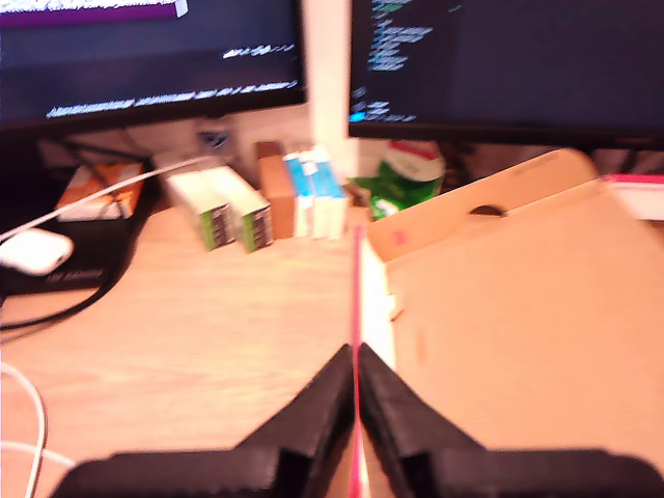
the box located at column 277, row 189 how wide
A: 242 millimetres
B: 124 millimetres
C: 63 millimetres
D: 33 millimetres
D
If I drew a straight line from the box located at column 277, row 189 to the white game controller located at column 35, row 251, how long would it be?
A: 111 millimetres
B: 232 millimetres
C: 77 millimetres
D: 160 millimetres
B
